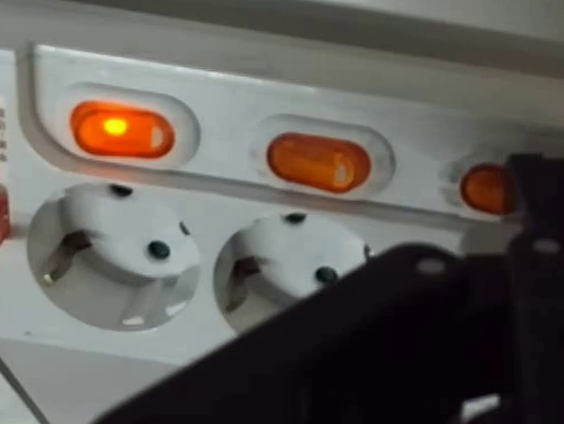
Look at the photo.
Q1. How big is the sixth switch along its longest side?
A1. 23 millimetres

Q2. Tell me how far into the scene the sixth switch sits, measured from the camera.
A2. 177 millimetres

